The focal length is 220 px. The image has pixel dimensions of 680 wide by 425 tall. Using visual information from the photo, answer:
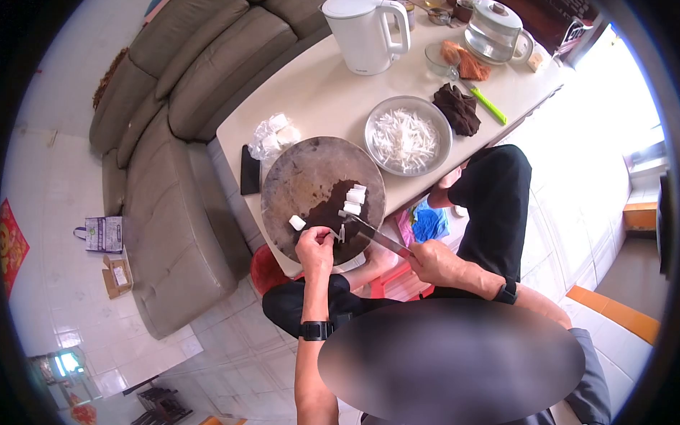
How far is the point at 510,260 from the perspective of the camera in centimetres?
31.8

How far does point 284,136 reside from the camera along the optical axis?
1.783ft

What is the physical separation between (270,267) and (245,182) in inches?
17.12

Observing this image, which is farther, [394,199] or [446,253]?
[394,199]

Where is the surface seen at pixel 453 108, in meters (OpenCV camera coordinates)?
(0.275, -0.256, 0.444)

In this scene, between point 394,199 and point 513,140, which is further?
point 513,140

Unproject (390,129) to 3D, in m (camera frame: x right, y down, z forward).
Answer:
(0.123, -0.204, 0.502)

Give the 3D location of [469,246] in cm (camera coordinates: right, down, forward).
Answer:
(26.5, 6.7, 39.4)

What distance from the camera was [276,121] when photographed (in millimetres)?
527

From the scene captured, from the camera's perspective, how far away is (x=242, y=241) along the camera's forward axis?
111.6cm

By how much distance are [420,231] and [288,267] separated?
600 mm

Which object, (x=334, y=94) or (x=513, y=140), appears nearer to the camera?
(x=334, y=94)

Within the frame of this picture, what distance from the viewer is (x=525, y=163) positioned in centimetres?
32.7

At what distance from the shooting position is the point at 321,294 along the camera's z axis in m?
0.376

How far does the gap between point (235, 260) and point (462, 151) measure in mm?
1012

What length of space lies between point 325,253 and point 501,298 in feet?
1.073

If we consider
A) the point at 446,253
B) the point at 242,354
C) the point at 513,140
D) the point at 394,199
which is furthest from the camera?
the point at 242,354

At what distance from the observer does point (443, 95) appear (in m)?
0.463

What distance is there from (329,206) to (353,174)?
9.3 centimetres

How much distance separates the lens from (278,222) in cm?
54.1

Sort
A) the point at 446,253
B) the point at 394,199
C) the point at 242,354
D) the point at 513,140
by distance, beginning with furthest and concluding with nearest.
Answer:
the point at 242,354 > the point at 513,140 > the point at 394,199 > the point at 446,253

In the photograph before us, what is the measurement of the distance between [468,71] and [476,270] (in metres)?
0.512

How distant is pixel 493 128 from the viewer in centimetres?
44.0
